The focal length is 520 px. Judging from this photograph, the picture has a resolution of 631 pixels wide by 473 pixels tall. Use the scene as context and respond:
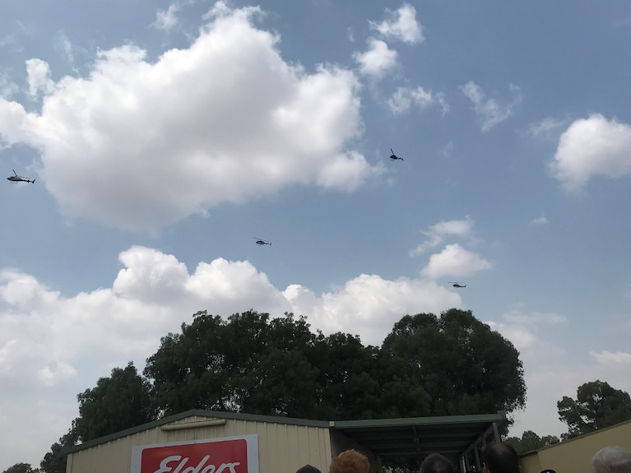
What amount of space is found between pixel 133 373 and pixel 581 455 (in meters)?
28.9

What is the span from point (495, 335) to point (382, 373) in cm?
1275

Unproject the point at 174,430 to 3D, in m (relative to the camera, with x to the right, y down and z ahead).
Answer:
(-3.35, 4.65, 12.41)

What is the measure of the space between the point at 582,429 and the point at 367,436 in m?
49.9

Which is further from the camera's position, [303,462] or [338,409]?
[338,409]

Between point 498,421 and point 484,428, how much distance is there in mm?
2437

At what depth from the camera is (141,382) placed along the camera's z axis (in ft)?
109

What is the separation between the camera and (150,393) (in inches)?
1293

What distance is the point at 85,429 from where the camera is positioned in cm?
3304

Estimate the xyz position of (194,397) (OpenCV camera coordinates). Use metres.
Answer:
(-6.80, 9.12, 29.28)

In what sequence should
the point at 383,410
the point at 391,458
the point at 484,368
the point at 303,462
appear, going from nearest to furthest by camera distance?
the point at 303,462
the point at 391,458
the point at 383,410
the point at 484,368

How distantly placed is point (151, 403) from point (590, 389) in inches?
1839

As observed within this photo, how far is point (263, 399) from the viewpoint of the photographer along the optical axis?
28.6m

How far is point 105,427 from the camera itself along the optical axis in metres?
31.3

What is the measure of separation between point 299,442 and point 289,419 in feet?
1.81

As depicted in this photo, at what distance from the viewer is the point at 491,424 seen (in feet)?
41.5

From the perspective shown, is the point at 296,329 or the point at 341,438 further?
the point at 296,329

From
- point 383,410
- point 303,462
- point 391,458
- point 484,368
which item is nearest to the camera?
point 303,462

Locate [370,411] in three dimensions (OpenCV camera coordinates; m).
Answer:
(3.13, 10.01, 29.60)

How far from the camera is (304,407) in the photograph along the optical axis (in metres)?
29.1

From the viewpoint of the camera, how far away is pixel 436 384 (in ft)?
128

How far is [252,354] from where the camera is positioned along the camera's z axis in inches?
1293

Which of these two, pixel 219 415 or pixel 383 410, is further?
pixel 383 410
